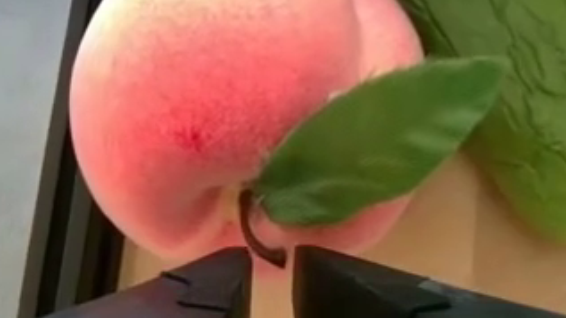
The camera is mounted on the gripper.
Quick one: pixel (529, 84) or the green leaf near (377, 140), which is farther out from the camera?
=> pixel (529, 84)
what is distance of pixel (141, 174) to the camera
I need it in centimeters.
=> 11.2 cm
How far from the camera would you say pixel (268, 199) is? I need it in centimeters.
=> 11.1 cm
